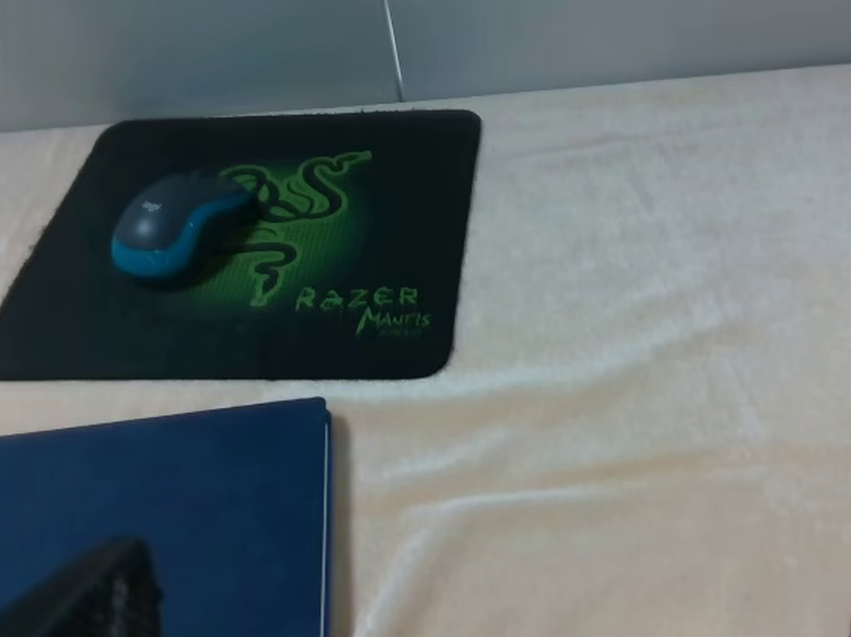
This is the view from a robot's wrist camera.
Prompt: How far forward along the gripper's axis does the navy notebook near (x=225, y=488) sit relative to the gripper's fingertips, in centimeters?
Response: about 27.9 cm

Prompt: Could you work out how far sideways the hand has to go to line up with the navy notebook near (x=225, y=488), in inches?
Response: left by 4.7 in

